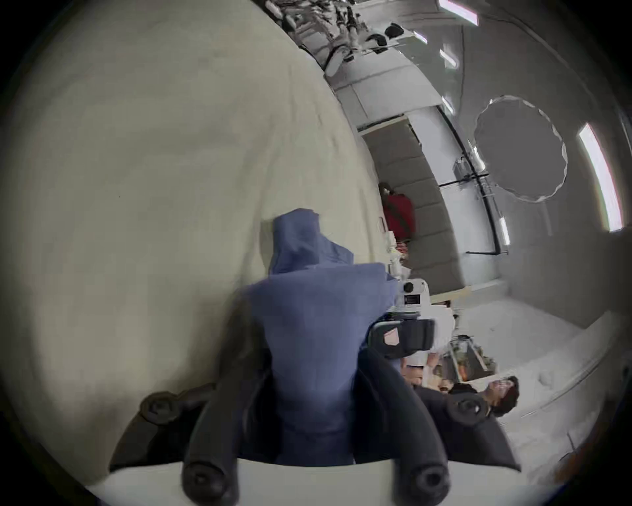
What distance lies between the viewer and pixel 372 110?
2172 millimetres

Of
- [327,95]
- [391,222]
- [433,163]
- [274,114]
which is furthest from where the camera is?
[433,163]

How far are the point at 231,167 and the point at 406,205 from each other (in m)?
0.94

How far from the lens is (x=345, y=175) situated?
1.113ft

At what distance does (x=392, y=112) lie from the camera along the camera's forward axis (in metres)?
2.03

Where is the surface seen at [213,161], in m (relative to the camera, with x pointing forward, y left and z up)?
(0.085, 0.056, 0.051)

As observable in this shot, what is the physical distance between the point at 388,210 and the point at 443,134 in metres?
7.58

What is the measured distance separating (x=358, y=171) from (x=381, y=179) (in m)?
0.63

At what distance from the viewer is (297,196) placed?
0.15 m

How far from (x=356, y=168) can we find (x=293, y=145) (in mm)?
358

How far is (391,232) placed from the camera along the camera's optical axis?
0.82 meters

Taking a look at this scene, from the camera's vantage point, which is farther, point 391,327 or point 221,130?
point 391,327

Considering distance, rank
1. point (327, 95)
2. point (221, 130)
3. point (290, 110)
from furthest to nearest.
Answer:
point (327, 95) > point (290, 110) > point (221, 130)

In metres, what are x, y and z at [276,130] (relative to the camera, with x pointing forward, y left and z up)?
(0.148, 0.037, 0.114)

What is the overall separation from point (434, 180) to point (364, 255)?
35.71 inches

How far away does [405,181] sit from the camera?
3.130 ft

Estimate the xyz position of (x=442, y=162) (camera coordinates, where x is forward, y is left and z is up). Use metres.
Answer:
(5.259, -4.567, 3.291)

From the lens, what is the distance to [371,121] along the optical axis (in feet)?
7.22

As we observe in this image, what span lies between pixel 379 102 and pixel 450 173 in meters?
5.02

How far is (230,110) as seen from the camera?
9.8 cm

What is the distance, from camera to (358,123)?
7.551 ft

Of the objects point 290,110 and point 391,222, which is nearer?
point 290,110

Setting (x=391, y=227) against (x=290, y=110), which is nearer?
(x=290, y=110)
